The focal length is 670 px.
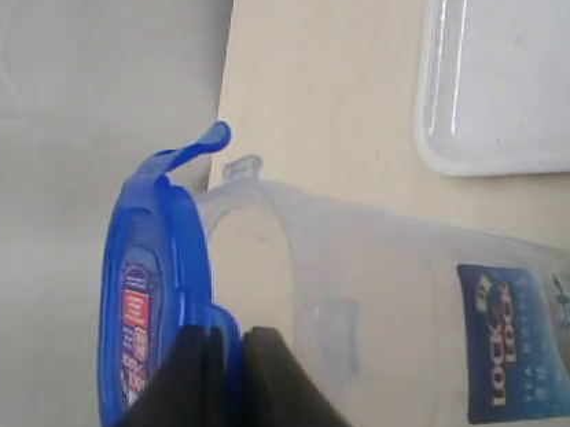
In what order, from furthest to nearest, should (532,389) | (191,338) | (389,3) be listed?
(389,3), (532,389), (191,338)

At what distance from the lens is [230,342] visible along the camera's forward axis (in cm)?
10.7

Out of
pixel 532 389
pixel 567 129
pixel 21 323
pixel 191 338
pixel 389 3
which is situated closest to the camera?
pixel 191 338

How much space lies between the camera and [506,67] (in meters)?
0.313

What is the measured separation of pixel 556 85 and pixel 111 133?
1.103 ft

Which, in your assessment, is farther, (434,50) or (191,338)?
(434,50)

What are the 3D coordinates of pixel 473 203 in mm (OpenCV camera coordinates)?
(86, -4, 320)

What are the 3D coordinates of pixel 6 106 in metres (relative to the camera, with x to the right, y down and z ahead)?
(-0.202, -0.078, 0.482)

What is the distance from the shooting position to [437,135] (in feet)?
1.128

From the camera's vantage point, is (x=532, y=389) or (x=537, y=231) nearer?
(x=532, y=389)

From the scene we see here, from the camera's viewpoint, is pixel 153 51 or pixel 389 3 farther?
pixel 153 51

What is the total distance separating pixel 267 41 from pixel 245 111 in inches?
2.17

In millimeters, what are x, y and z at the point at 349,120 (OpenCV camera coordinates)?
(38, -56, 409)

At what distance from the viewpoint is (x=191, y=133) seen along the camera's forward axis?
1.808 ft

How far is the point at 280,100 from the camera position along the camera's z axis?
480 mm

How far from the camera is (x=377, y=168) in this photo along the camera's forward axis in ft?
1.254

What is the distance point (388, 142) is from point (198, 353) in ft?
0.953

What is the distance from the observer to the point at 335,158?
416mm

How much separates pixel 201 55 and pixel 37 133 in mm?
148

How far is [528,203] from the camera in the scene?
294mm

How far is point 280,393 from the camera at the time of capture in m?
0.090

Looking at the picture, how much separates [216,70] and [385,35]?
20.7 cm

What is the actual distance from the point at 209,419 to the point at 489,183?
0.255 m
